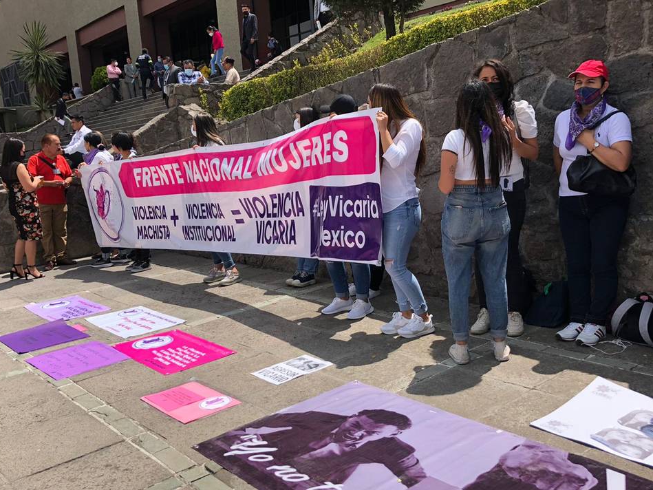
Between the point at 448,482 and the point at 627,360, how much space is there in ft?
6.27

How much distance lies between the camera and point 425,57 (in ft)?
19.1

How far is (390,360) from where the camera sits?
14.7 ft

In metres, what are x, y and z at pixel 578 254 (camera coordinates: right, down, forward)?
(1.87, 0.07, 4.54)

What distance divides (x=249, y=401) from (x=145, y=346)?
170 centimetres

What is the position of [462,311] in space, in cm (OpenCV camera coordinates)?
(95, 46, 426)

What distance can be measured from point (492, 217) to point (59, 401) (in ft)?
10.5

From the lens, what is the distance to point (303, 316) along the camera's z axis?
5.84 metres

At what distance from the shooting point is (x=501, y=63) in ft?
16.0

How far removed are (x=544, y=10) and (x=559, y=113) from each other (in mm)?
857

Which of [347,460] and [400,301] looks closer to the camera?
[347,460]

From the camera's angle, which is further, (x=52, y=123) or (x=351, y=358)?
(x=52, y=123)

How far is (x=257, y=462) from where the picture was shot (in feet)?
10.4

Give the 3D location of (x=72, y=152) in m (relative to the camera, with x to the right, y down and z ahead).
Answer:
(-4.60, -1.68, 11.26)

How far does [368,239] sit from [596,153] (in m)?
1.87

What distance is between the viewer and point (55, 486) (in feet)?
10.3

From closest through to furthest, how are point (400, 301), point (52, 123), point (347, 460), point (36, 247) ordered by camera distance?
point (347, 460) → point (400, 301) → point (36, 247) → point (52, 123)

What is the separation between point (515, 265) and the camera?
4.84 meters

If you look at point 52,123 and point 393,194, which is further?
point 52,123

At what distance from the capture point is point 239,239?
6945mm

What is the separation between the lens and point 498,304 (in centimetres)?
423

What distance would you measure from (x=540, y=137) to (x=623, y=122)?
893 mm

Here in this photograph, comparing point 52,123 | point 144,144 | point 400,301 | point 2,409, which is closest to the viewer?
point 2,409
